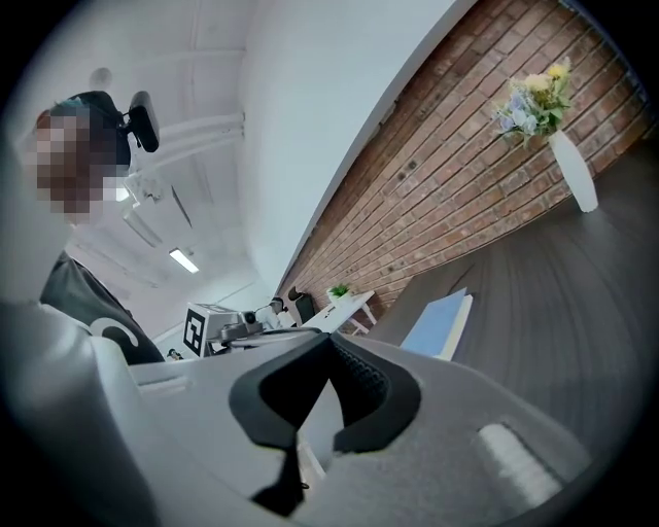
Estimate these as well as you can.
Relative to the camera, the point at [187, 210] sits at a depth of 191 cm.
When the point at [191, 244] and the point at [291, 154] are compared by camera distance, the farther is the point at [191, 244].
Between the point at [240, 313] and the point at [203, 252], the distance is 399 cm.
